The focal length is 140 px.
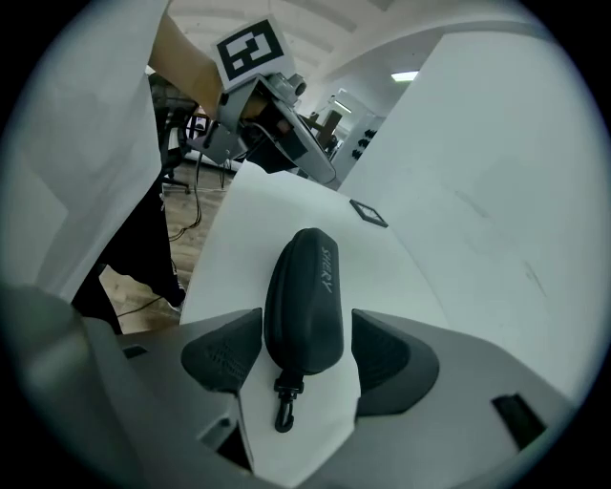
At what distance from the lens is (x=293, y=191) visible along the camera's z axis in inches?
14.87

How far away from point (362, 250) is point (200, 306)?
1.053ft

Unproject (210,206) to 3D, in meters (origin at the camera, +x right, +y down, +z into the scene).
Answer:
(-0.869, -0.319, 1.185)

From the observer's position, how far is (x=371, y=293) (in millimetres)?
243

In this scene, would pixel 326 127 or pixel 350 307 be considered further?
pixel 326 127

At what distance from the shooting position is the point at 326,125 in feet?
5.03

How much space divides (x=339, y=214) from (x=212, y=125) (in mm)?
357

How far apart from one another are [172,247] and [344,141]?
452.5cm

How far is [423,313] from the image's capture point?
10.57 inches

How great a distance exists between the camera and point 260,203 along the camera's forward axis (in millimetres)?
274

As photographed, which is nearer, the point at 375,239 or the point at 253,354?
the point at 253,354

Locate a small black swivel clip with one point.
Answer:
(284, 406)

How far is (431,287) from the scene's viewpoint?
370 mm

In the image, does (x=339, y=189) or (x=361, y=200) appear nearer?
(x=361, y=200)

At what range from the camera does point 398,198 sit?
0.55 m

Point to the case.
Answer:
(305, 295)

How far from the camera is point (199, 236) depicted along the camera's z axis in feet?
3.08

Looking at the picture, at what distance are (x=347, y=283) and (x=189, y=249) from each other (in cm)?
105.0

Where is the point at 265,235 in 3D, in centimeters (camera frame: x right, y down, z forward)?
(-6.1, -0.9, 22.4)
